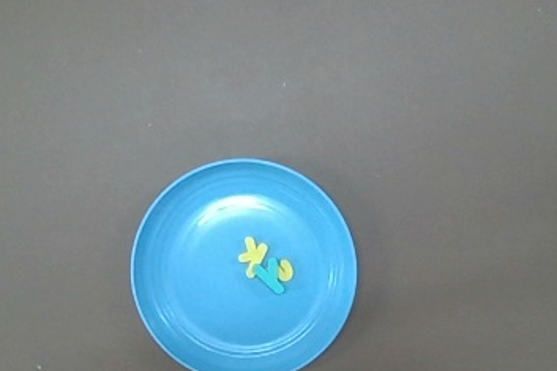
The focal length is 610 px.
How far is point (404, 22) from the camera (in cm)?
54.2
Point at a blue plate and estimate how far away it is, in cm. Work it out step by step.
Position in the image: (199, 307)
Endpoints: (131, 270), (357, 270)
Apparent size = 357 − 131 = 226 px
Real size ≈ 19.8 cm
Depth = focal length × real size / apparent size = 610 × 19.8 / 226 = 53.4 cm
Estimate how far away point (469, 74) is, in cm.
54.6
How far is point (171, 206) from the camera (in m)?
0.54
